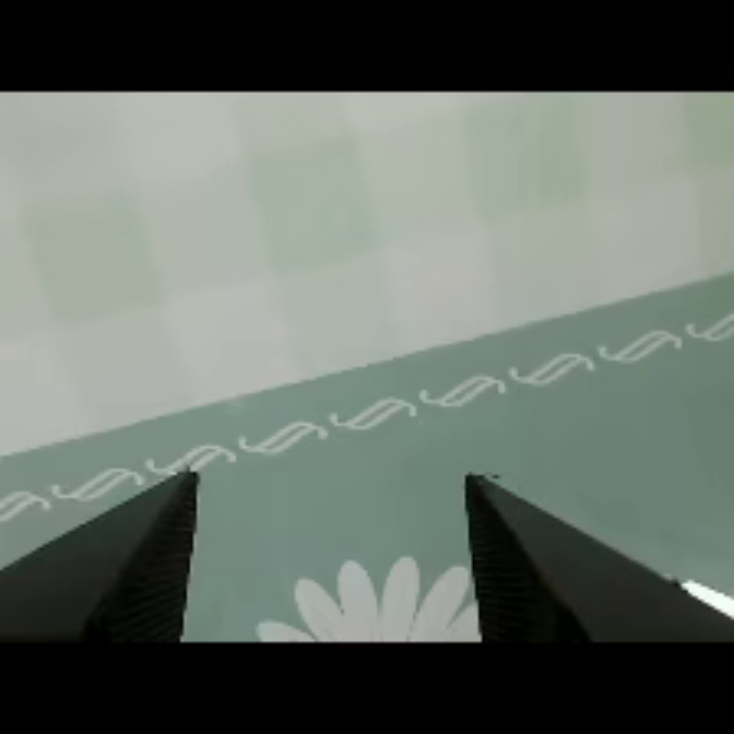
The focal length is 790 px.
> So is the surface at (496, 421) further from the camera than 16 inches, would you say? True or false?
False.
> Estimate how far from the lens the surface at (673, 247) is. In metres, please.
Approx. 0.293 metres.
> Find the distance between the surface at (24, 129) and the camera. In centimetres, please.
Approx. 26.1 centimetres.
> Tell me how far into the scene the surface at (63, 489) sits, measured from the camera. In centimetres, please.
Approx. 28.8 centimetres.
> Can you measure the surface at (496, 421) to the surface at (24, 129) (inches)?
Approx. 7.7 inches.
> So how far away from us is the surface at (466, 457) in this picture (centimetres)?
Approx. 30.0 centimetres.
